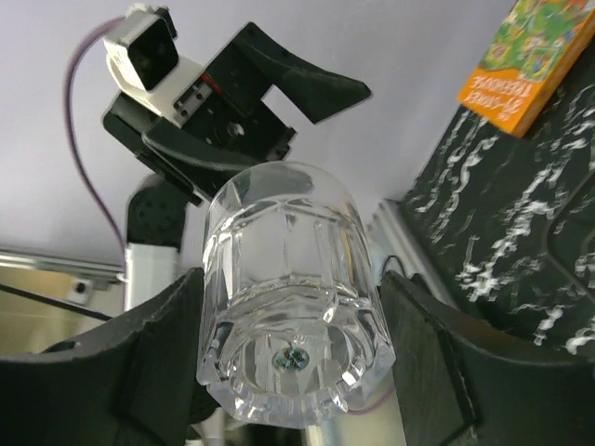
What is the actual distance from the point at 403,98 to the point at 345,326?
61.0 cm

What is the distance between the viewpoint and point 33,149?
23.96 inches

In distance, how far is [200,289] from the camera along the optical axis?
12.3 centimetres

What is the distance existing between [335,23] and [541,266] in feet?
1.458

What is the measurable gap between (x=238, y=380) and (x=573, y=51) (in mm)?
499

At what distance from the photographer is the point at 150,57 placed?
0.856 feet

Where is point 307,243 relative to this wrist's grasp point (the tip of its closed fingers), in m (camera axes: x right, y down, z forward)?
(0.004, -0.013, -0.021)

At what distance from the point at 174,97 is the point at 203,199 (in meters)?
0.112

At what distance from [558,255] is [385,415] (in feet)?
1.303

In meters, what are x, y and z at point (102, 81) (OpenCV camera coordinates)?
(-0.307, -0.226, 0.558)

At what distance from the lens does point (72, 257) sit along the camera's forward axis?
30.14 inches

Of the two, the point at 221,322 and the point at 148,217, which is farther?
the point at 148,217

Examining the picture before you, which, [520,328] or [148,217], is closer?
[148,217]

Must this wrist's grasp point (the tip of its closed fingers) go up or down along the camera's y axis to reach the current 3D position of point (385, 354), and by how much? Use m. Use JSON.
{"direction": "down", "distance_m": 0.023}

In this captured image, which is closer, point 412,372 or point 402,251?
point 412,372

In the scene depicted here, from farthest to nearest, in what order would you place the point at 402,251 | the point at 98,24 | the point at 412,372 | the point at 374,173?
the point at 374,173
the point at 402,251
the point at 98,24
the point at 412,372

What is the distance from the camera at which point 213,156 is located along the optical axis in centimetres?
24.2

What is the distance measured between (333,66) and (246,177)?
49.2cm

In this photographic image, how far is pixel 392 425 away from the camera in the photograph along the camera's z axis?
601 millimetres

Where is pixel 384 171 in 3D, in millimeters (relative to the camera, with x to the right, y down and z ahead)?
(168, -112, 736)

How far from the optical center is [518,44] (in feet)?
1.531

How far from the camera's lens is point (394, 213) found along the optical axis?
734mm

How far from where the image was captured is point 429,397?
87 mm

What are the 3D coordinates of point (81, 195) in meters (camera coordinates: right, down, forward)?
(-0.411, -0.059, 0.675)

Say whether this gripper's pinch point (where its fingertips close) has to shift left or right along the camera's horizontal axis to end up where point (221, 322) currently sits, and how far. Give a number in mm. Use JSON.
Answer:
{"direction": "left", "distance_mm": 23}

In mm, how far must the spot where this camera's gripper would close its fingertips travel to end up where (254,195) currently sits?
38

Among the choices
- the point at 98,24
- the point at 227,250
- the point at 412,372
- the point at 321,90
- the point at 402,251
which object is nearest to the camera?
the point at 412,372
